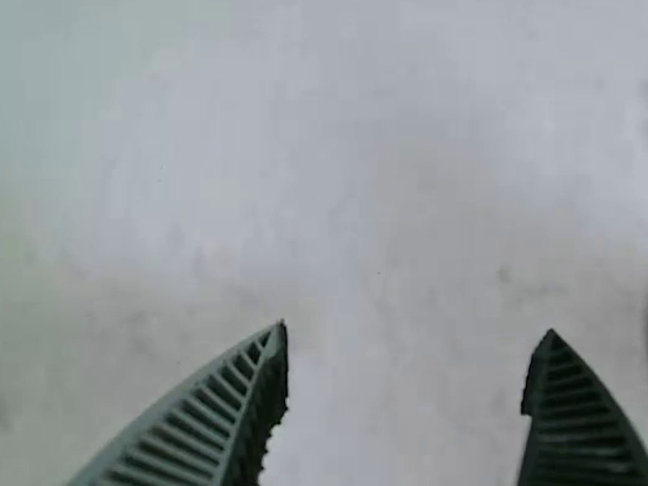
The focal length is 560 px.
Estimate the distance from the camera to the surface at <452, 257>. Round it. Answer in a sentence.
I'd say 22 cm.
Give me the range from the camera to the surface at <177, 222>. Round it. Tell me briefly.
Estimated at 22 cm.
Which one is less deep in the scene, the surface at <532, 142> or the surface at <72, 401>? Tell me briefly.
The surface at <72, 401>, by the look of it.
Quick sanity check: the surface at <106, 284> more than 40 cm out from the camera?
No.
